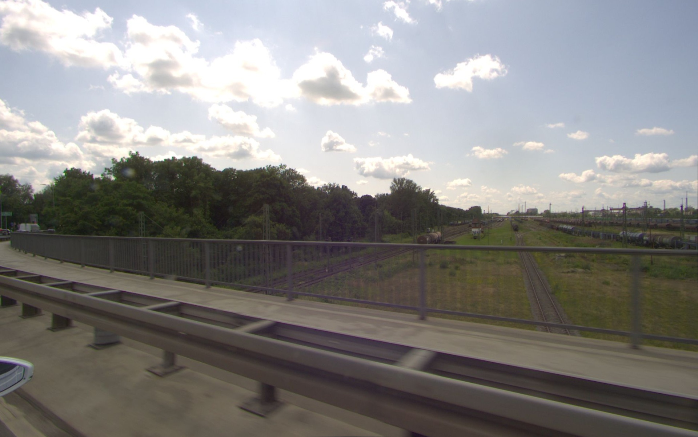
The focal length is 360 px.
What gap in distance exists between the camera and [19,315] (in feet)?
18.7

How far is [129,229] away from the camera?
5683 cm

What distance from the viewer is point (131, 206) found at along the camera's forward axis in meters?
58.7

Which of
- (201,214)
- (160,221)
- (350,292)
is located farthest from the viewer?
(201,214)

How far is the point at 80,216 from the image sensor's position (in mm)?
52058

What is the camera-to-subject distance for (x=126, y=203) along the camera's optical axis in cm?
5832

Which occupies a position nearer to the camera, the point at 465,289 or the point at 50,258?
the point at 50,258

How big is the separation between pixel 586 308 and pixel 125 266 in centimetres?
4226

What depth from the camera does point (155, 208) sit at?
6772 cm

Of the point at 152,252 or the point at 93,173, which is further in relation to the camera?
the point at 93,173

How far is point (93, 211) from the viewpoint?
52.3m

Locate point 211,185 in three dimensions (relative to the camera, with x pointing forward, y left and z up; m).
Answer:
(78.03, 30.11, 8.41)

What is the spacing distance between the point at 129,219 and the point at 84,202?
757cm

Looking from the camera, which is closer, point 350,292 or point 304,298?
point 304,298

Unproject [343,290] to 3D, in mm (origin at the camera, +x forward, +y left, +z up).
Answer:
(44043, 709, -7760)

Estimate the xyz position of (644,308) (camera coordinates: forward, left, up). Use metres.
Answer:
(37.47, -30.93, -8.42)

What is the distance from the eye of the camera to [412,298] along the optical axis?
42.8 m

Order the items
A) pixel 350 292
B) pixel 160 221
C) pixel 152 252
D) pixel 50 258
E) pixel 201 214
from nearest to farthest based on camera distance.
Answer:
pixel 152 252 → pixel 50 258 → pixel 350 292 → pixel 160 221 → pixel 201 214

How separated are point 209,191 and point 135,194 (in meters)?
16.5

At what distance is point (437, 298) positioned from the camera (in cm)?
4285

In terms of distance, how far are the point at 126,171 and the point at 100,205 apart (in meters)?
21.0

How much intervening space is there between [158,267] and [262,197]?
72686mm

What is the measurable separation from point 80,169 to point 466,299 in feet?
259
